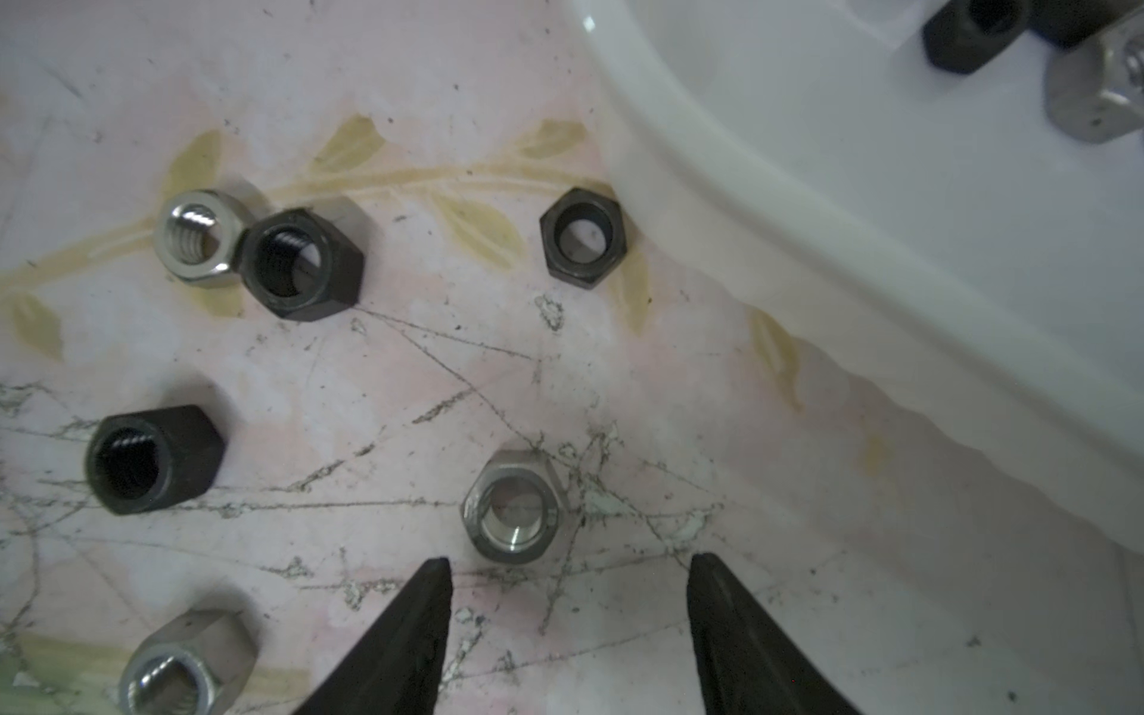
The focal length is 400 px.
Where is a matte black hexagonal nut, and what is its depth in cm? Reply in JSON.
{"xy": [300, 264], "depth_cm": 11.0}
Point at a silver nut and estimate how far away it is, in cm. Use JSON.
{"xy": [188, 668], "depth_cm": 9.8}
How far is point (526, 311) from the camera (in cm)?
11.0
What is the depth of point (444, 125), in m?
0.111
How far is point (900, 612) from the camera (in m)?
0.108
